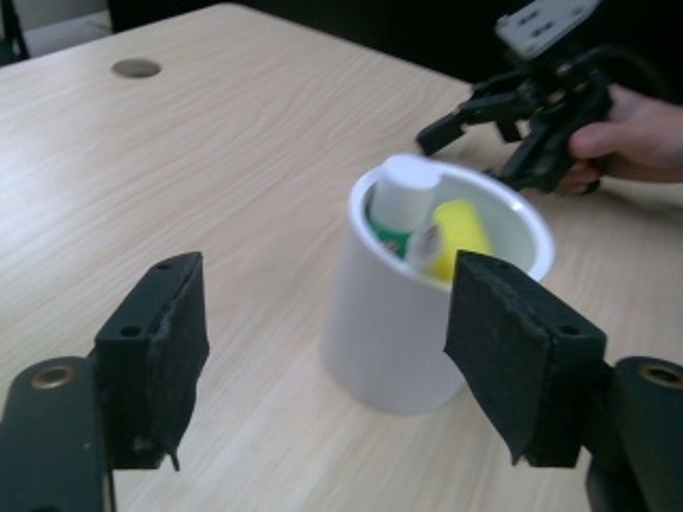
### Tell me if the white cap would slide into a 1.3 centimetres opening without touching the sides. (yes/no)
No

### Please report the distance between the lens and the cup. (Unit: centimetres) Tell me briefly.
Measured from the camera, the cup is 20.7 centimetres away.

